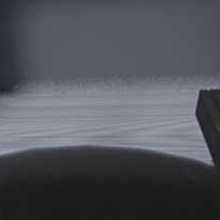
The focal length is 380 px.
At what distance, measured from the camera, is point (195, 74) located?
193mm

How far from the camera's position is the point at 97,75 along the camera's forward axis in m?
0.199

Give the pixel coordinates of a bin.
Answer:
(99, 17)

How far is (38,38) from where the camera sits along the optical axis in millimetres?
192

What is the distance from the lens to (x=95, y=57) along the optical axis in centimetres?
19.4

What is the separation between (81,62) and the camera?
19.6 centimetres

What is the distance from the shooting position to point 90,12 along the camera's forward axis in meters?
0.182
